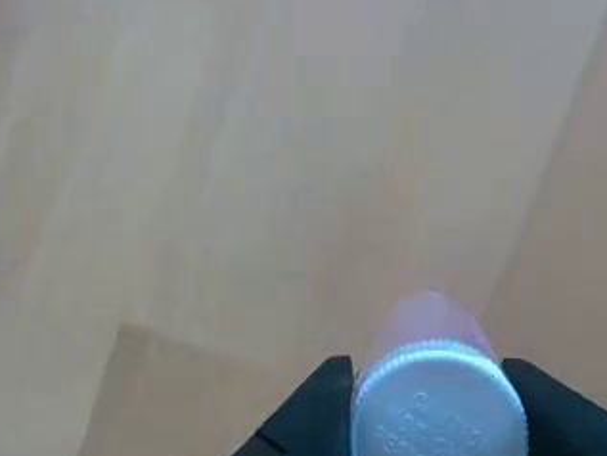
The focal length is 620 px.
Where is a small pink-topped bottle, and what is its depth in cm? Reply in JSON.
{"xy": [437, 414], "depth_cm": 8.9}
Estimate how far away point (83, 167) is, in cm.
16.6
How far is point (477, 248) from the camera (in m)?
0.18
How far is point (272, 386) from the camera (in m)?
0.18
